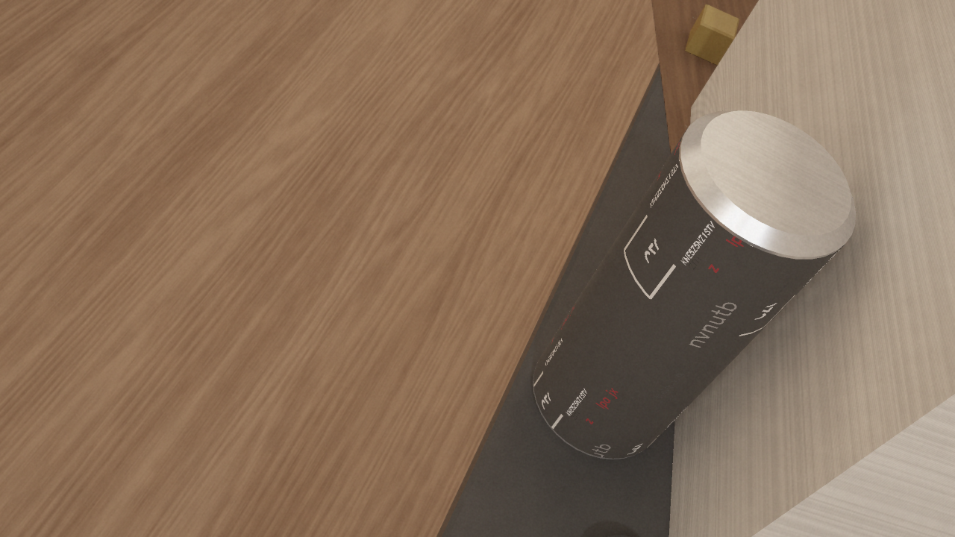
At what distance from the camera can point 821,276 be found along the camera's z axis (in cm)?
27.7

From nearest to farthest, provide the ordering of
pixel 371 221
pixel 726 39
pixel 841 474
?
pixel 841 474
pixel 726 39
pixel 371 221

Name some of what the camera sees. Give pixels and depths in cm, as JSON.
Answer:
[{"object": "can", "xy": [692, 279], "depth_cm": 25.4}]

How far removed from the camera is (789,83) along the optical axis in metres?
0.35

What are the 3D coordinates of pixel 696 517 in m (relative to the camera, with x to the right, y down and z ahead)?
(0.074, 0.084, 0.309)

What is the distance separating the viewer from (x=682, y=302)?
261 mm

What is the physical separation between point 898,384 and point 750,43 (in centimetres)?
23.5

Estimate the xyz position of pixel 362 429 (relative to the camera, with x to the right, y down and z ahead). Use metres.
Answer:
(-0.156, 0.218, 1.236)

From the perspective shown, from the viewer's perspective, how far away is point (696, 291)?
25.6 centimetres

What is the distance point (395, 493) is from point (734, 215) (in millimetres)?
1023

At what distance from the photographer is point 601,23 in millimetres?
1938

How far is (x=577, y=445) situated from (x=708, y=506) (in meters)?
0.05

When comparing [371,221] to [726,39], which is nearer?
[726,39]

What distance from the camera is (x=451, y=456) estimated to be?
1.25 meters

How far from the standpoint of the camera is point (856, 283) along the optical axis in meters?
0.26

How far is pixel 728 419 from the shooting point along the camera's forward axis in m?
0.31

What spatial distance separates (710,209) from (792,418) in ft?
0.24

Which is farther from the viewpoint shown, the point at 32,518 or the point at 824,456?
the point at 32,518
